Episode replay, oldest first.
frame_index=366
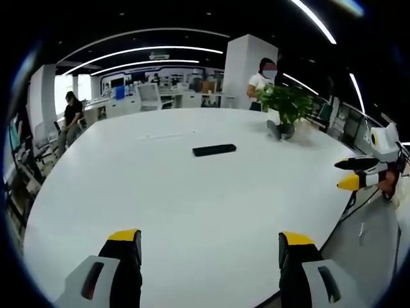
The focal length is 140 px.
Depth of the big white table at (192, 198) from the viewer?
10.5 inches.

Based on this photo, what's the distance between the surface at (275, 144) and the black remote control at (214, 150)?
11.9 inches.

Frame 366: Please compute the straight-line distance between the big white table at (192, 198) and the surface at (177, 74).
207.7 inches.

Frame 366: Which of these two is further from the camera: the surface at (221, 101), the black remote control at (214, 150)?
The surface at (221, 101).

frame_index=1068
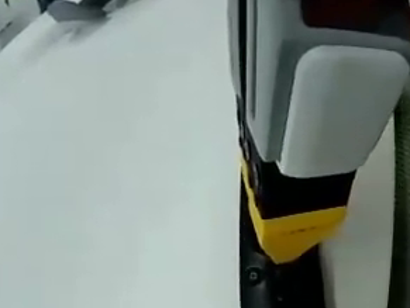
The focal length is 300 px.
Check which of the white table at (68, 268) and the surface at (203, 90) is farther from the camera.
The surface at (203, 90).

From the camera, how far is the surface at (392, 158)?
6.1 inches.

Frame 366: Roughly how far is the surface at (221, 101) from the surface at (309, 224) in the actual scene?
123.2 inches.

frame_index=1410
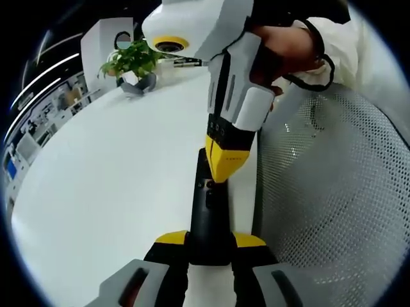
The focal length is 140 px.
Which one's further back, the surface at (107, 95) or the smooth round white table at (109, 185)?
The surface at (107, 95).

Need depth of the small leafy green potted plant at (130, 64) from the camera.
15.8 inches.

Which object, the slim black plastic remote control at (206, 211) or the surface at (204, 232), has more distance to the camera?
The slim black plastic remote control at (206, 211).

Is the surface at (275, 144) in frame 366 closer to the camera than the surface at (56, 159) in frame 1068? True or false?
False.

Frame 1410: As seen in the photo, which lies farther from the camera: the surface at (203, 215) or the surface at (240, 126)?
The surface at (203, 215).

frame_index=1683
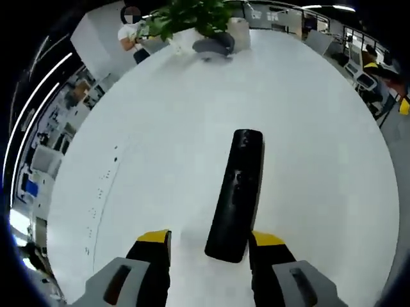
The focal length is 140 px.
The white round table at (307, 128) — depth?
6.5 inches.

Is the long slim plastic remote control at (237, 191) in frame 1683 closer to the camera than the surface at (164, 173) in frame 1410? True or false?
True.

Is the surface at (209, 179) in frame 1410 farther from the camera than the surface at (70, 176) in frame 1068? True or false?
False.

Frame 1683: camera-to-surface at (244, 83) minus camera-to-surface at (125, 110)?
-3.0 inches.

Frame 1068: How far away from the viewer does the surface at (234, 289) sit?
5.2 inches.

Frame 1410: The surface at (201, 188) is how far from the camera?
5.7 inches.

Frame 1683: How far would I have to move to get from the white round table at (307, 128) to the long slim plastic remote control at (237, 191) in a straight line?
5.8 inches.

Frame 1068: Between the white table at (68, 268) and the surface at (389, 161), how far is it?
8.4 inches.

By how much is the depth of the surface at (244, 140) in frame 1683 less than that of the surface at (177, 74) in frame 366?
155.0 inches.

